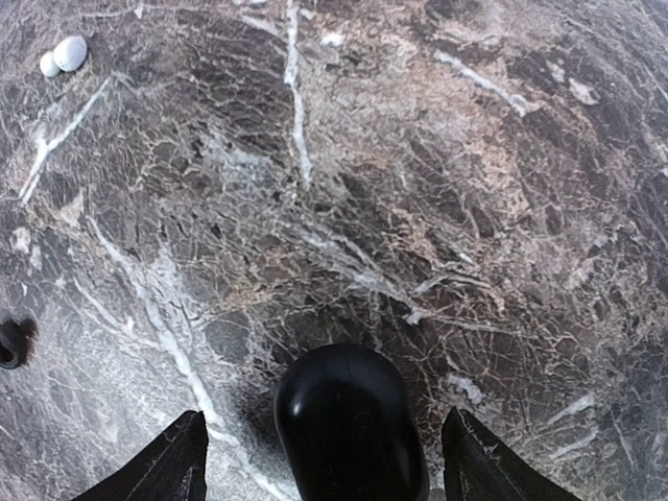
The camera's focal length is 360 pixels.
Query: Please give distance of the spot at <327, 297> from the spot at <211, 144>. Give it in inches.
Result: 2.7 in
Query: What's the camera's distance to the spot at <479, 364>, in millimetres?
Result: 107 mm
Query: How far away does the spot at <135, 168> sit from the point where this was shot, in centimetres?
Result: 12.1 cm
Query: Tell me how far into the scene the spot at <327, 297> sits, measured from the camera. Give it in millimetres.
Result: 113 mm
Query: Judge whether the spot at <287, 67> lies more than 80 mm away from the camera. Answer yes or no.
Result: yes
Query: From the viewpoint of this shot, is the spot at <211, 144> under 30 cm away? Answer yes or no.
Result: yes
